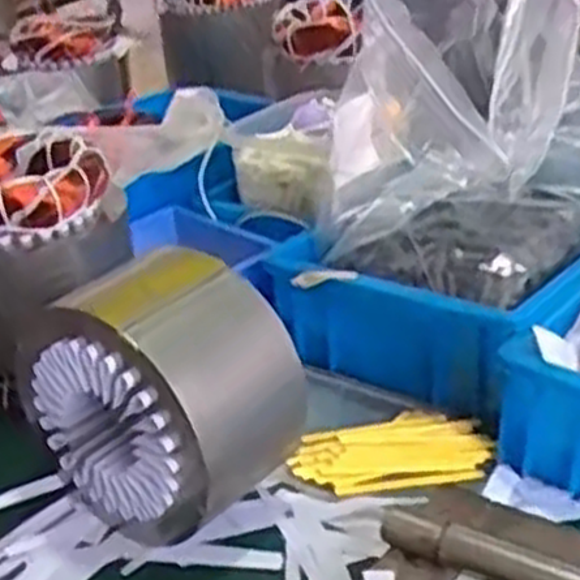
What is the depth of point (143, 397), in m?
0.534
